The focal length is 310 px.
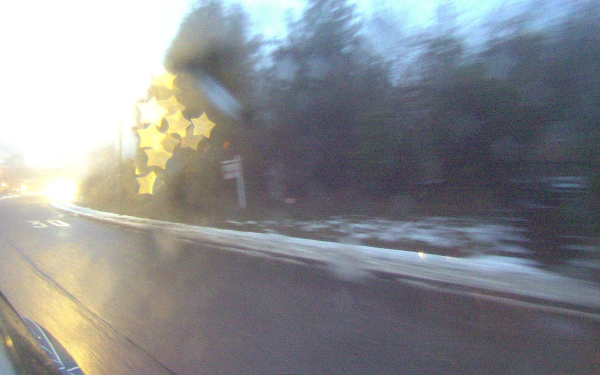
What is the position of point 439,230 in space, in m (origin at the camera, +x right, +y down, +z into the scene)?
(3.14, 0.93, 6.82)

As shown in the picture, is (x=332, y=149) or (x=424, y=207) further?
(x=332, y=149)

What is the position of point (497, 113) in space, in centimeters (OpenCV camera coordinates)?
(357, -124, 550)

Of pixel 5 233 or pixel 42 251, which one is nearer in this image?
pixel 42 251

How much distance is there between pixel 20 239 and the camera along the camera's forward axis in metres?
10.2

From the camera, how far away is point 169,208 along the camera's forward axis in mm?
16159

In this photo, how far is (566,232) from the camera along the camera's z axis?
5.73 metres

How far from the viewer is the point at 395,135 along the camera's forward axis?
822cm

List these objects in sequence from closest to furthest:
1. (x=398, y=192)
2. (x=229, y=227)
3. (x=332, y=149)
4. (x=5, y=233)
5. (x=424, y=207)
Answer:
(x=424, y=207) → (x=398, y=192) → (x=332, y=149) → (x=229, y=227) → (x=5, y=233)

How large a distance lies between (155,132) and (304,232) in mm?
8550

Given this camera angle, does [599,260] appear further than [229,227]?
No

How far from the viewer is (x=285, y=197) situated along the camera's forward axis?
1139 centimetres

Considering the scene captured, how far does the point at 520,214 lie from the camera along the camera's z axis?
21.1 ft

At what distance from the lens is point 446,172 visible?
787cm

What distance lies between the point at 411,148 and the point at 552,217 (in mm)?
3238

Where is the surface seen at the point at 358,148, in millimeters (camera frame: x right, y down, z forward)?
(1865, -1097, 9213)

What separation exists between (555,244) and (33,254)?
37.0 feet

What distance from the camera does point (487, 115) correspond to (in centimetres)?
551

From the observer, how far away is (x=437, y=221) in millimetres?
7128

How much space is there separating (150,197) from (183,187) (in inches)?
254

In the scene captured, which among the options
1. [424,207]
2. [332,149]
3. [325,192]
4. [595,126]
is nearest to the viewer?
[595,126]

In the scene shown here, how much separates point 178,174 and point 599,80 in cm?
1334

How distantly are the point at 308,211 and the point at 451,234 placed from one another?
14.6 ft
